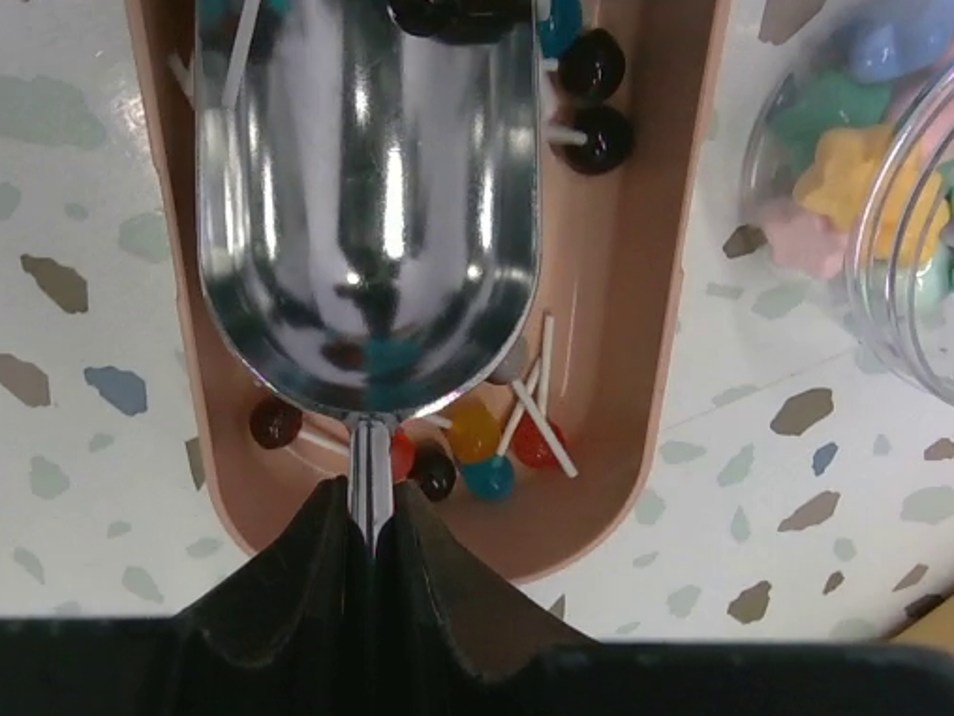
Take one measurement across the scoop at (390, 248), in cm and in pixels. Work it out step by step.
Real size ≈ 6.3 cm
Endpoints: (200, 248), (538, 248)
Size in the image = 538 - 200 = 338 px
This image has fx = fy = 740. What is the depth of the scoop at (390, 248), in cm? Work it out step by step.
Distance from the camera = focal length · real size / size in the image = 740 · 6.3 / 338 = 13.8 cm
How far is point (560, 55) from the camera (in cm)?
15.4
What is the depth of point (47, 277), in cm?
18.4
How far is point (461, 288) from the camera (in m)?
0.14
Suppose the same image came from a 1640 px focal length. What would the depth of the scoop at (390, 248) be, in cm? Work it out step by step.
Distance from the camera = focal length · real size / size in the image = 1640 · 6.3 / 338 = 30.6 cm
